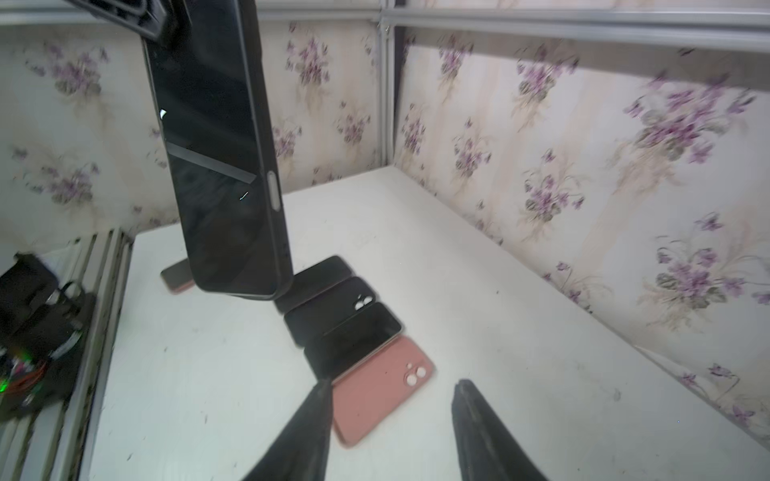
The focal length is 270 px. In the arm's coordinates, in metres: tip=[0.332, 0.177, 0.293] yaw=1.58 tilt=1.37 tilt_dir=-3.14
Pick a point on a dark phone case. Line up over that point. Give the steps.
Dark phone case: pixel (327, 309)
Where the gripper would land: below the picture
Gap right in the picture ≈ -0.097 m
Gap up in the picture ≈ 0.252 m
Picture right, in the arm's axes = (cos(yaw), sin(yaw)) = (cos(1.58), sin(1.58)) = (-0.009, 1.000)
Picture up, in the arm's axes = (-sin(yaw), cos(yaw)) = (-1.000, -0.009)
Move = gap right × picture right + gap up × picture up = -0.097 × (-0.009, 1.000) + 0.252 × (-1.000, -0.009) = (-0.251, -0.099) m
New position = tip + move = (0.332, 0.177) + (-0.251, -0.099) = (0.081, 0.078) m
Distance to move = √((-0.251)² + (-0.099)²) = 0.270 m
Lined up before the move (within 0.02 m)? 0.270 ≥ 0.02, so no
